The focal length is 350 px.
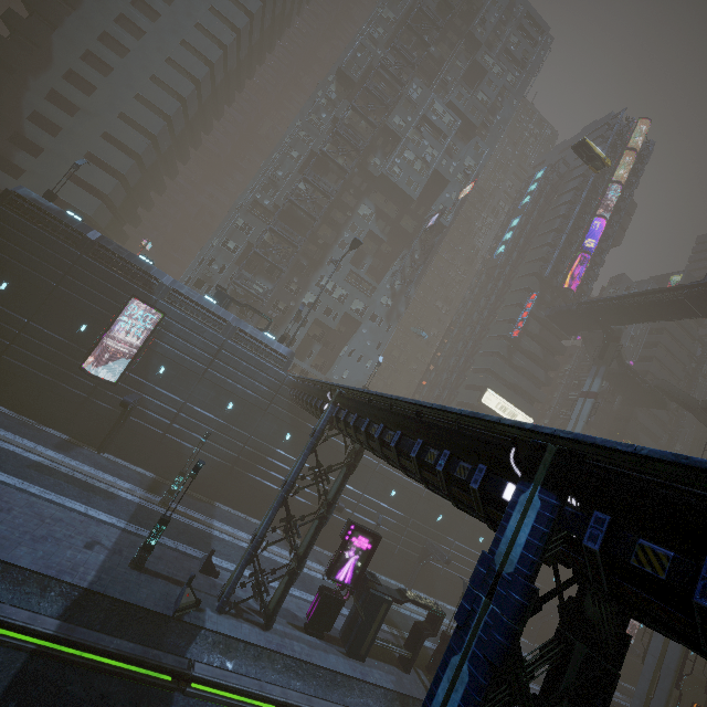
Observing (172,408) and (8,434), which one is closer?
(8,434)

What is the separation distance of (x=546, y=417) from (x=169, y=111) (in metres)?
75.8

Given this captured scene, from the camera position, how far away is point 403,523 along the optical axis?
34938 millimetres

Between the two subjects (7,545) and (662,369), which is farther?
(662,369)

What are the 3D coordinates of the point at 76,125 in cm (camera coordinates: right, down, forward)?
(-3004, -2476, 3838)

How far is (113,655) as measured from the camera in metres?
12.6

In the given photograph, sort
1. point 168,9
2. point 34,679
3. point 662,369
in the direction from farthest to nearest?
point 662,369
point 168,9
point 34,679

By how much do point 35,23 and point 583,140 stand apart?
59221 millimetres

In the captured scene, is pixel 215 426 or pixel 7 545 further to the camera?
pixel 215 426

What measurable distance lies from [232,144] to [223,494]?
2856 inches

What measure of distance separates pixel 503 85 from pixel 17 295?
7135 cm

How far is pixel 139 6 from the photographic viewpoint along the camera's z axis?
135ft

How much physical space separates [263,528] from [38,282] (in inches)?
954

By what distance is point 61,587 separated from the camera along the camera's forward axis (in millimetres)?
13719

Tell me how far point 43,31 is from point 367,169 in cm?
3783

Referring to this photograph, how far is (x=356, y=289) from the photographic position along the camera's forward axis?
4897 cm

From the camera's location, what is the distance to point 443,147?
5069 cm

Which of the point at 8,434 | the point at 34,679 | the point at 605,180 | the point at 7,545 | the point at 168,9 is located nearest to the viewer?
the point at 34,679

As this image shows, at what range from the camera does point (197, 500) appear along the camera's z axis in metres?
27.5

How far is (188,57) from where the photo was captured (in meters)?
42.2

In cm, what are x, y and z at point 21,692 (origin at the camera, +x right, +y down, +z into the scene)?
(-998, 1018, 1063)

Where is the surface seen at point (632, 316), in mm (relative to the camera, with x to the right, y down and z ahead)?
(36593, -4855, 46375)

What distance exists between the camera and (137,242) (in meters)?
66.2
